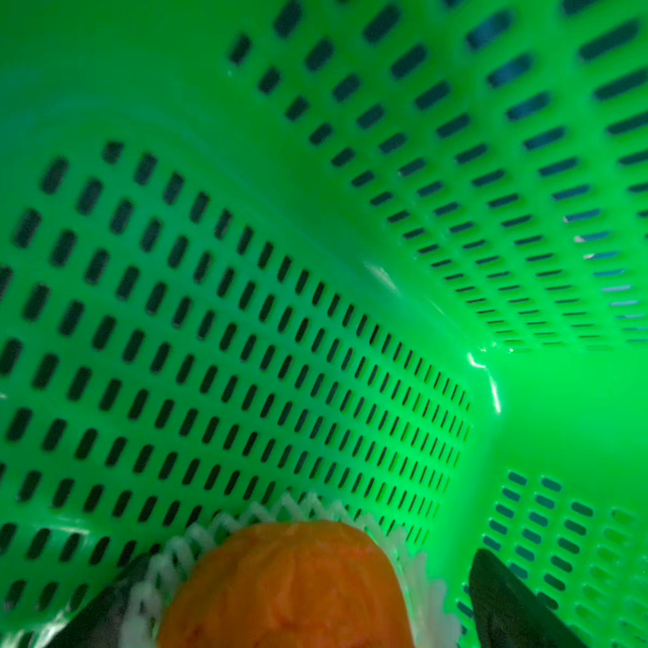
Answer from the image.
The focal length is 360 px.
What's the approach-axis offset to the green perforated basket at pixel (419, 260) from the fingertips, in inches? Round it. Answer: 2 in
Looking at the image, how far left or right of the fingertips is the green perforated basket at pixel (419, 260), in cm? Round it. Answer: 3 cm to the right
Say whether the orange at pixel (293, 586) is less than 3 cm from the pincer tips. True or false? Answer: true
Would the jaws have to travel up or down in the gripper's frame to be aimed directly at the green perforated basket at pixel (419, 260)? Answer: up
